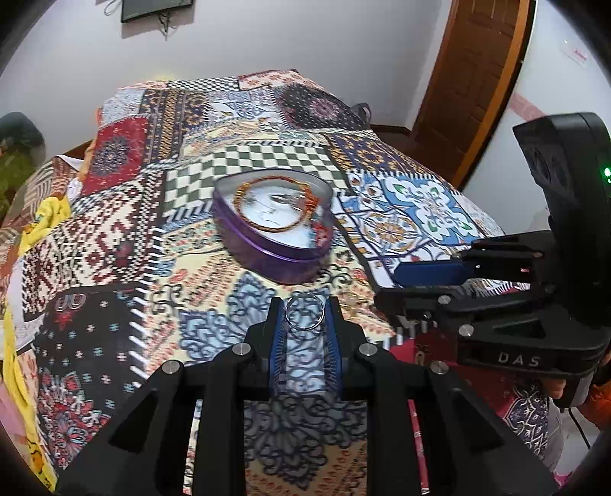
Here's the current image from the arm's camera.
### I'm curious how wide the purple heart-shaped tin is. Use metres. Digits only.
0.087

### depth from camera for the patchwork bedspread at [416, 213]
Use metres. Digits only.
0.245

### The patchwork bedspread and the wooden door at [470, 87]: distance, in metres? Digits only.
1.859

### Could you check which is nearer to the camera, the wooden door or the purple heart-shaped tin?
purple heart-shaped tin

